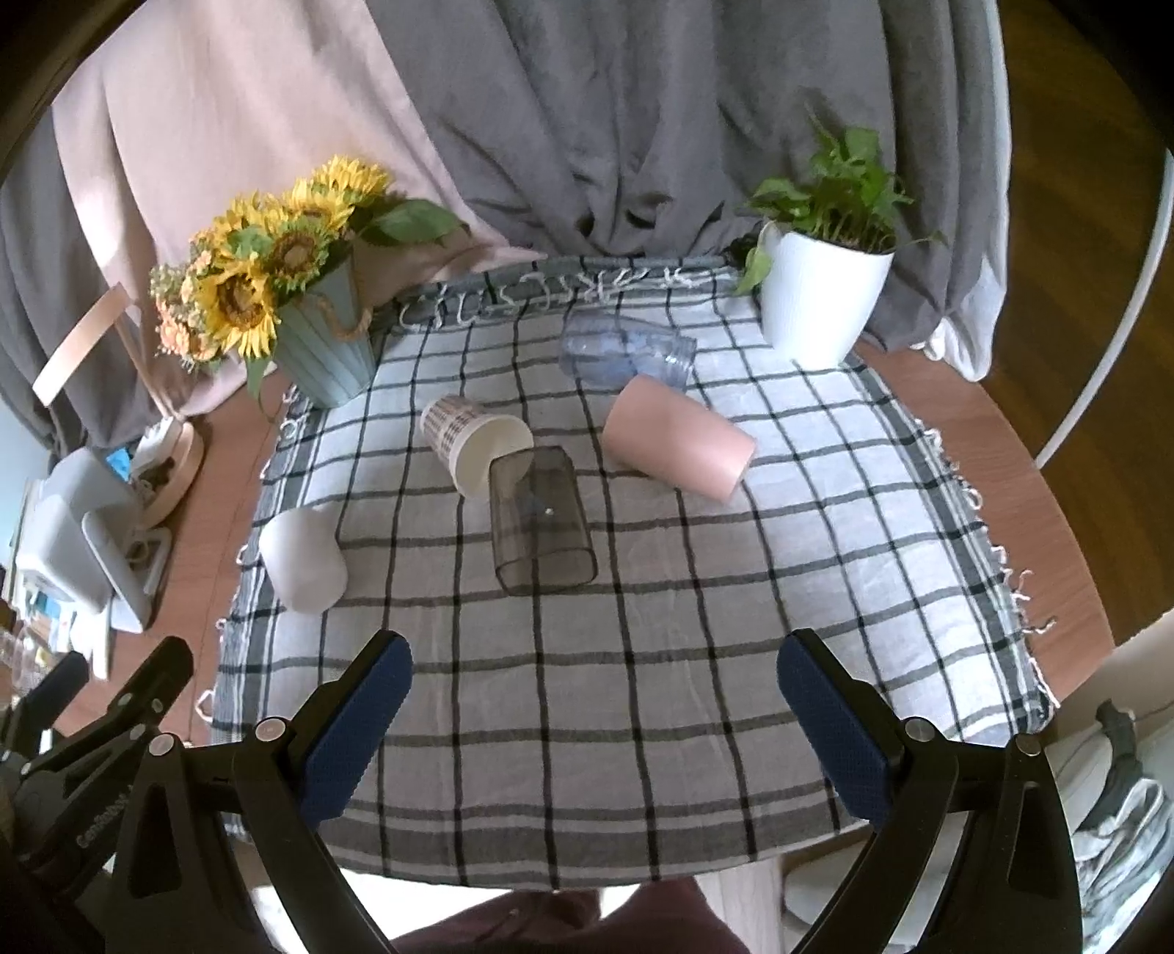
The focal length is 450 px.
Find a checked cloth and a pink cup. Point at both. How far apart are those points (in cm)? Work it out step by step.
Checked cloth: at (601, 733), depth ≈ 26.4 cm
Pink cup: at (658, 432), depth ≈ 32.8 cm
Offset in the image plane ≈ 20.4 cm
Depth offset = 32.8 − 26.4 = 6.4 cm
Distance = √(offset in the image plane² + depth offset²) = √(20.4² + 6.4²) = 21.4 cm
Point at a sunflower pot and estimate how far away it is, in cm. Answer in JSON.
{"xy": [323, 352], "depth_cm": 40.6}
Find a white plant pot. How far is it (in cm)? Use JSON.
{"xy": [821, 289], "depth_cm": 36.3}
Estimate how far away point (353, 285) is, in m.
0.392
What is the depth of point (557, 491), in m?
0.308
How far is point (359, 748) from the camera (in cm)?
7.2
